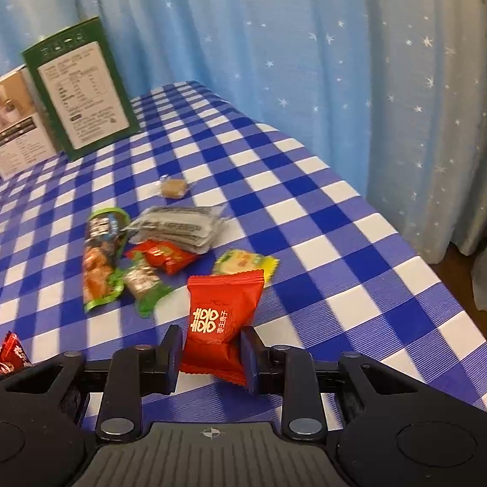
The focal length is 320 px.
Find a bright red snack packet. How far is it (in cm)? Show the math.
Location: (222, 301)
Edges: (208, 373), (227, 275)
Size in the image = √((227 − 208)² + (373 − 275)²) = 100 px
Physical size ≈ 5.0 cm
Distance = focal length × physical size ÷ size in the image = 320 × 5.0 ÷ 100 = 16.0 cm
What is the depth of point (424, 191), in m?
0.859
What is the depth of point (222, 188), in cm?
32.2
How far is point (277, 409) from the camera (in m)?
0.164
